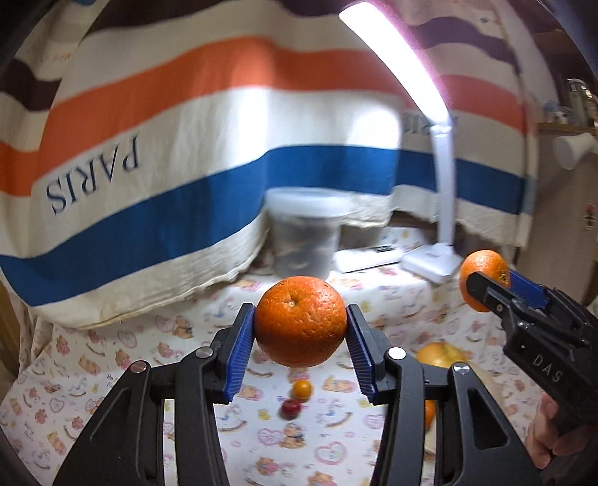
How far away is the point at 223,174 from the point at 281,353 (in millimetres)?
163

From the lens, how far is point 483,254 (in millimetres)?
136

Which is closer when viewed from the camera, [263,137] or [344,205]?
[263,137]

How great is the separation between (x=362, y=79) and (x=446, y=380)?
0.32m

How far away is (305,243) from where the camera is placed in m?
0.26

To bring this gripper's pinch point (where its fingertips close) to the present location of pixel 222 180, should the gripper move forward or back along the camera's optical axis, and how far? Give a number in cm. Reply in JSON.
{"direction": "forward", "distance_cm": 6.5}

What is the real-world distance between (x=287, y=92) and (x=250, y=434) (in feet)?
1.38

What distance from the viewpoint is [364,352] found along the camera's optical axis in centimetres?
8.0

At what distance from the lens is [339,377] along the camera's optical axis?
0.968 ft

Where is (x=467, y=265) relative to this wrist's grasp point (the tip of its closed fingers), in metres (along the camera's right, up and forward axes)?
(0.132, 0.023, 0.013)

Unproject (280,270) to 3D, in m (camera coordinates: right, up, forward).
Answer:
(-0.021, -0.026, 0.284)

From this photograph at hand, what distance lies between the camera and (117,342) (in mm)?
235

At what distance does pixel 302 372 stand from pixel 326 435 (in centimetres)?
10.2

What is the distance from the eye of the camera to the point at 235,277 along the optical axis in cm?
24.4

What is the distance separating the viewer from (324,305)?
10.6 centimetres

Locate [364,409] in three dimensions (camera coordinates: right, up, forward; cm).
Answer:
(8.8, -21.0, 24.1)

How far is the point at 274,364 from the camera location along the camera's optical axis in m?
0.29

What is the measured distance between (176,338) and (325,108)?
36.0 cm

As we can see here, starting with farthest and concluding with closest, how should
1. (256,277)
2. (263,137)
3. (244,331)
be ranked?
1. (256,277)
2. (263,137)
3. (244,331)

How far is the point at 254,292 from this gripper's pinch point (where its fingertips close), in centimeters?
13.6

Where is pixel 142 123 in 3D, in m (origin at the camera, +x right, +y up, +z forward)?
(-0.149, 0.121, 0.158)

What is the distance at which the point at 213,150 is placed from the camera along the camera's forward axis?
184 millimetres

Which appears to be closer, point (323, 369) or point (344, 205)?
point (344, 205)

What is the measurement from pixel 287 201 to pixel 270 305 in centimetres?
15.2

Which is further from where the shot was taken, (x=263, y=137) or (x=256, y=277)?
(x=256, y=277)

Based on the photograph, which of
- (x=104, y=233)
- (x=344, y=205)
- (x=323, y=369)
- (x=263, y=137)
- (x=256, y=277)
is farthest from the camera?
(x=323, y=369)

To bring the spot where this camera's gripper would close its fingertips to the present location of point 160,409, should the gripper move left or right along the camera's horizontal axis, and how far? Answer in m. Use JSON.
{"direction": "left", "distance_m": 0.050}
